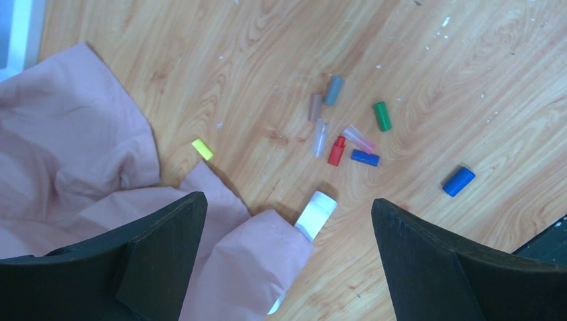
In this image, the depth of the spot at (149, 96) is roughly 15.6 inches.
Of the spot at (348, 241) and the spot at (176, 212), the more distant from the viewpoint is the spot at (348, 241).
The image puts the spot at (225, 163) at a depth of 15.3 inches.
